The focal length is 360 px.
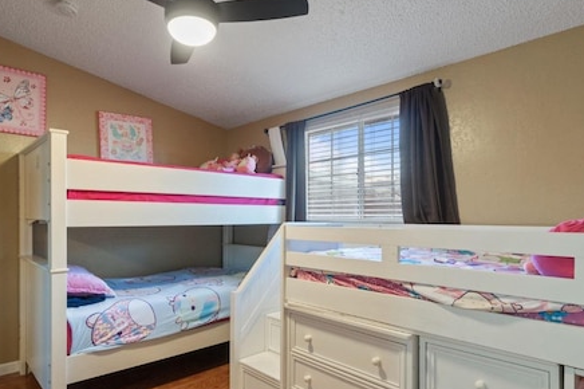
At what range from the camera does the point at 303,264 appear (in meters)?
1.93

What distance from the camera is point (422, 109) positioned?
2630 mm

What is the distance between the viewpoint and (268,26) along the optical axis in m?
2.37

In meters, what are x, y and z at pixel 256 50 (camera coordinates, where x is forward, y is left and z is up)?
(2.65, 0.27, 1.01)

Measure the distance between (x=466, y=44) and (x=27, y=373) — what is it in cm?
387

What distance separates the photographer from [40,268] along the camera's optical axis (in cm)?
212

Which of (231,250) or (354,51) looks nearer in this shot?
(354,51)

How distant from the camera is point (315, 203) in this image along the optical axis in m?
3.40

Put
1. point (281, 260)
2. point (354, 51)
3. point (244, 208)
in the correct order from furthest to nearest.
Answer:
point (244, 208), point (354, 51), point (281, 260)

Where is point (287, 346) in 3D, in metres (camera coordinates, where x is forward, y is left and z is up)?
(1.98, 0.03, -0.86)

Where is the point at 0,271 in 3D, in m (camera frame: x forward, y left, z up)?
(2.57, 2.26, -0.60)

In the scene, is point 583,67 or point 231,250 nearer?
point 583,67

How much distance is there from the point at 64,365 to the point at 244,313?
1.11 metres

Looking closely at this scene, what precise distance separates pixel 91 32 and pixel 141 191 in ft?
4.02

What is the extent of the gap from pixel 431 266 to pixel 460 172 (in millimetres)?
1240

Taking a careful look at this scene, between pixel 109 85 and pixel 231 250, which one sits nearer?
pixel 109 85

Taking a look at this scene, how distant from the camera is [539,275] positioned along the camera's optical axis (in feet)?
4.26

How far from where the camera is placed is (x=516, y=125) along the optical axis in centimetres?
233

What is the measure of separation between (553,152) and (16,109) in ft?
12.1

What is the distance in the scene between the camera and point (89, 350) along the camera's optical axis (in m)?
2.00

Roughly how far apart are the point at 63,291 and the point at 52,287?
6 cm

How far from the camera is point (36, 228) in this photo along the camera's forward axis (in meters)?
2.77

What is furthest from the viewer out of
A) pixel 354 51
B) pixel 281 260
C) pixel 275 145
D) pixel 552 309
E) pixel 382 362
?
pixel 275 145
